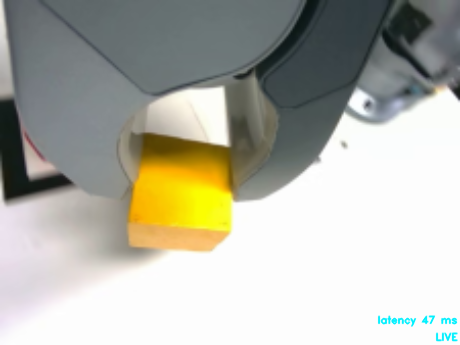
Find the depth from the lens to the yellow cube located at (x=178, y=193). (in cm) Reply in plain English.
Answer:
The camera sees the yellow cube located at (x=178, y=193) at a depth of 10.7 centimeters.
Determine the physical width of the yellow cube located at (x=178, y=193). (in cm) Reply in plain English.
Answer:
The width of the yellow cube located at (x=178, y=193) is 3.8 centimeters.
